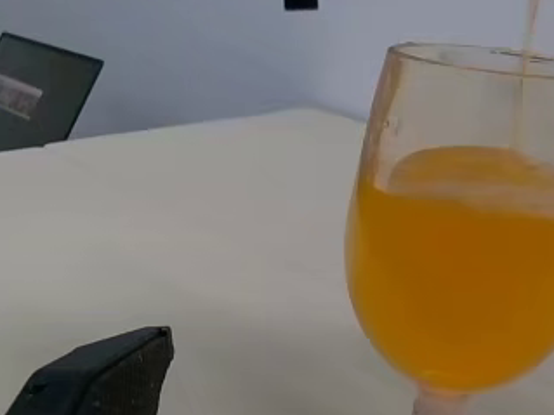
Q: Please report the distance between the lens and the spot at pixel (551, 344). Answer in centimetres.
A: Around 18.9 centimetres
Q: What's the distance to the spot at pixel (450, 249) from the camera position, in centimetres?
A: Around 17.1 centimetres
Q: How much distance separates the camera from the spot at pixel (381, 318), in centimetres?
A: Around 18.9 centimetres
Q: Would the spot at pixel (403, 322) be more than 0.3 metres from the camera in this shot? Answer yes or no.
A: No
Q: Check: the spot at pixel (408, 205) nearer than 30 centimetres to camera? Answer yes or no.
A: Yes
